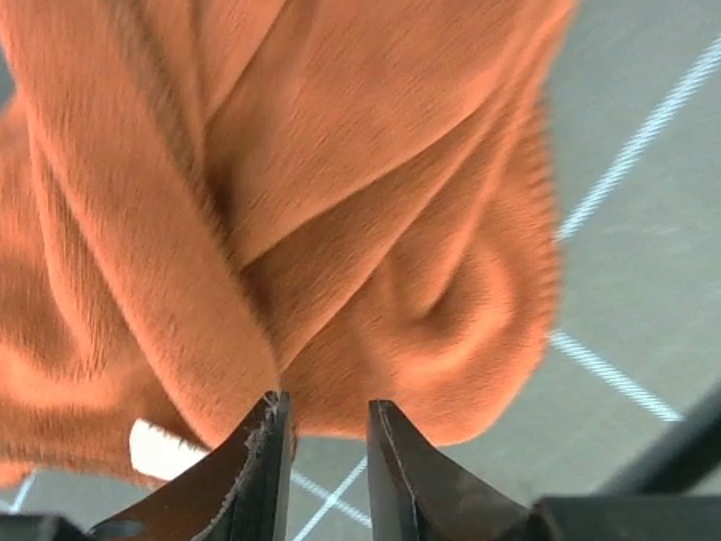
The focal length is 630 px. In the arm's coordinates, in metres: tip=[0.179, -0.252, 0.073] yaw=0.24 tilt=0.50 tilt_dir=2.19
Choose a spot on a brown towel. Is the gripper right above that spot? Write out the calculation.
Brown towel: at (261, 172)
Going straight down, the gripper lands at: (357, 340)
Gap right in the image ≈ -0.024 m
Gap up in the image ≈ 0.049 m
Image right, in the arm's axes = (cos(yaw), sin(yaw)) = (cos(0.24), sin(0.24)) = (0.971, 0.238)
Image up, in the arm's axes = (-sin(yaw), cos(yaw)) = (-0.238, 0.971)
Move = gap right × image right + gap up × image up = -0.024 × (0.971, 0.238) + 0.049 × (-0.238, 0.971) = (-0.035, 0.042) m
Target = tip + move = (0.179, -0.252) + (-0.035, 0.042) = (0.144, -0.210) m
Distance to move = √((-0.035)² + 0.042²) = 0.055 m
Lined up (within 0.02 m)? 0.055 ≥ 0.02, so no
